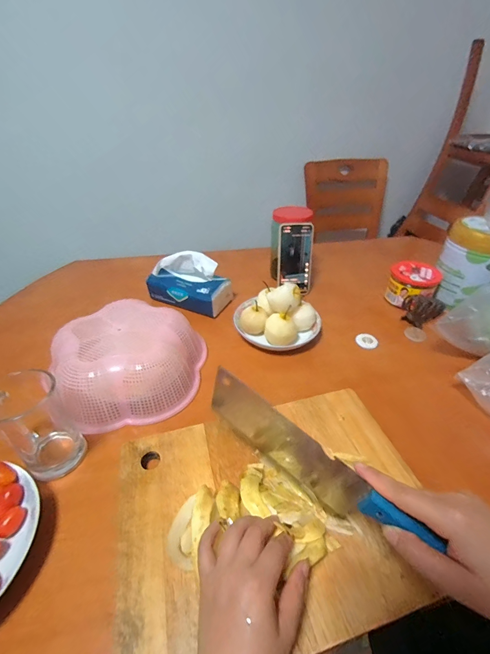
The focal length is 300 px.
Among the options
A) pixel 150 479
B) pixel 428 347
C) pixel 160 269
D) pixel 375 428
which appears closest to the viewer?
pixel 150 479

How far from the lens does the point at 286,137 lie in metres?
1.326

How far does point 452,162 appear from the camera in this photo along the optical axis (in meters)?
1.345

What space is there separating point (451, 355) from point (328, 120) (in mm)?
1194

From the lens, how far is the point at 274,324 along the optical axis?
0.559 meters

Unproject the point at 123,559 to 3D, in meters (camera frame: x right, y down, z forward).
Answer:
(-0.125, 0.238, 0.312)

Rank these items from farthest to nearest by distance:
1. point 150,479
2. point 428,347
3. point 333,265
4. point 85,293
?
1. point 333,265
2. point 85,293
3. point 428,347
4. point 150,479

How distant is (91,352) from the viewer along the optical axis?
454 mm

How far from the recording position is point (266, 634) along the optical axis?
8.85 inches

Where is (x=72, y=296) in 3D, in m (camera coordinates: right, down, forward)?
(-0.427, -0.074, 0.753)

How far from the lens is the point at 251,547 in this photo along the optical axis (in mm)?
269

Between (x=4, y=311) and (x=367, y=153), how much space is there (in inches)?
59.72

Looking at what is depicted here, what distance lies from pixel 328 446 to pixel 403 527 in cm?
16.7

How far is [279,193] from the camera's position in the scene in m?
1.416

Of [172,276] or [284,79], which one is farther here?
[284,79]

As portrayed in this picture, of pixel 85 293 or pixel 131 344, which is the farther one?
pixel 85 293

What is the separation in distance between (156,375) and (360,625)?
1.174ft

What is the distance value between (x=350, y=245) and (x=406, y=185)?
78.9 cm

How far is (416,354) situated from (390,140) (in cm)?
121.1

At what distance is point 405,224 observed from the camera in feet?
5.143

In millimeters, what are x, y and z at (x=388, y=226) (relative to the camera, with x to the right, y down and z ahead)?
(773, -538, 1640)

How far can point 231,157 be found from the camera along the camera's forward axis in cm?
130.3

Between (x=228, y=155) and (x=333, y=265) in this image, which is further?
(x=228, y=155)
